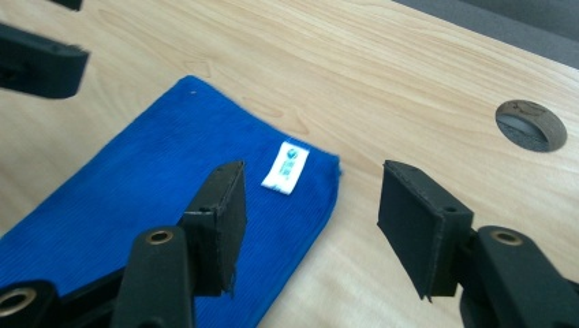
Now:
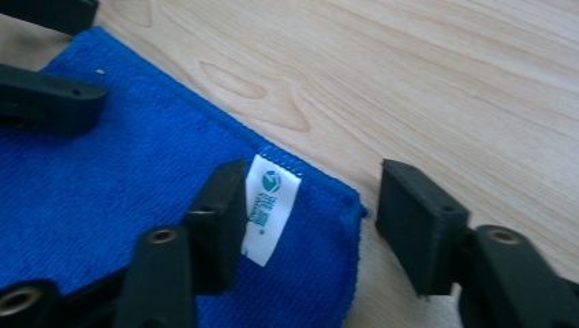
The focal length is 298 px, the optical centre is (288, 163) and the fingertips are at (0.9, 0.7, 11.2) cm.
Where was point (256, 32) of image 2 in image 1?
[274, 80]
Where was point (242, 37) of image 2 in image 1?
[266, 83]
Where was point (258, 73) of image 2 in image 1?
[277, 103]
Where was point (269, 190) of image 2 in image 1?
[291, 158]
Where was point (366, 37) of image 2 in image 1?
[338, 84]
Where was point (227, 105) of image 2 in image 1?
[263, 119]
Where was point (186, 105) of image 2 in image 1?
[240, 116]
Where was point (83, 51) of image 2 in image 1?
[184, 85]
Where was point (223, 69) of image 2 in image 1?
[256, 101]
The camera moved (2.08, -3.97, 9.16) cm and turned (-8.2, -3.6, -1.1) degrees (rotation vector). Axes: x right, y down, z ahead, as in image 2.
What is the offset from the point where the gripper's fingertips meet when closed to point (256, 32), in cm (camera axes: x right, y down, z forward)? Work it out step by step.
Match in image 1: (274, 80)
Lens distortion: small
Without the rotation = (274, 80) rotated by (8.2, 3.6, 1.1) degrees = (295, 32)
Disparity in x = 295 - 256 = 39 px
Pixels from centre = 295 - 288 = 7 px
Depth = (focal length * move right - pixels from centre * move ahead) / disparity = (298 * 2.08 - 7 * 9.16) / 39 = (619.84 - 64.12) / 39 = 555.72 / 39 = 14.2 cm
Right of the camera = (x - centre x) * depth / focal length = (256 - 288) * 14.2 / 298 = -1.5 cm
Down from the camera = (y - centre y) * depth / focal length = (32 - 163) * 14.2 / 298 = -6.2 cm
Offset = (right, down, depth) - fingertips = (-1.5, -6.2, 14.2) - (0.9, 0.7, 11.2) = (-2.4, -6.9, 3.0) cm
If I closed now, would that point be between the fingertips? no
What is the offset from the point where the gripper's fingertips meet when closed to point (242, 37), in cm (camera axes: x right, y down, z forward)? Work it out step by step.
Match in image 1: (266, 83)
Lens distortion: small
Without the rotation = (266, 83) rotated by (8.2, 3.6, 1.1) degrees = (286, 35)
Disparity in x = 286 - 242 = 44 px
Pixels from centre = 286 - 288 = -2 px
Depth = (focal length * move right - pixels from centre * move ahead) / disparity = (298 * 2.08 - (-2) * 9.16) / 44 = (619.84 - (-18.32)) / 44 = 638.16 / 44 = 14.5 cm
Right of the camera = (x - centre x) * depth / focal length = (242 - 288) * 14.5 / 298 = -2.2 cm
Down from the camera = (y - centre y) * depth / focal length = (37 - 163) * 14.5 / 298 = -6.1 cm
Offset = (right, down, depth) - fingertips = (-2.2, -6.1, 14.5) - (0.9, 0.7, 11.2) = (-3.1, -6.8, 3.3) cm
If I closed now, would that point be between the fingertips? no
